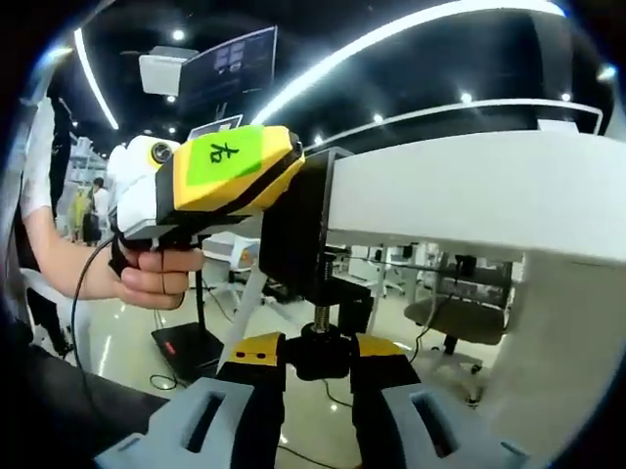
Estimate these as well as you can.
**Question:** depth check: pixel (200, 276) vs pixel (271, 138), which is farther
**Answer:** My answer is pixel (200, 276).

**Question:** Report the point-to-point distance between pixel (445, 168) and pixel (447, 107). Round it.
**Answer:** Just about 3.43m.

**Question:** Which is farther out, pixel (352, 309) or pixel (156, 224)?
**Answer:** The farther one is pixel (352, 309).

**Question:** Does the camera see pixel (447, 107) at a greater distance than pixel (306, 108)?
**Answer:** no

**Question:** Please report the distance between the lens and pixel (445, 168). Round it.
**Answer:** The depth is 0.04m.

